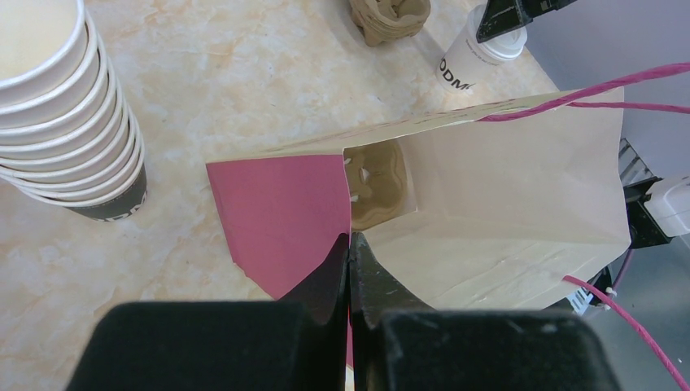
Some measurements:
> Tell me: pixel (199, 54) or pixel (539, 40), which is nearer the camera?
pixel (199, 54)
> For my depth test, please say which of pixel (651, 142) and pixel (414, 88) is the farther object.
pixel (651, 142)
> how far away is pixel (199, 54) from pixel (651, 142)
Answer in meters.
about 0.808 meters
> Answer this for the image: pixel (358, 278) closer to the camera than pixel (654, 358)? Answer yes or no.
yes
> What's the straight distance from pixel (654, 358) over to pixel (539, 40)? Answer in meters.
about 0.591 meters
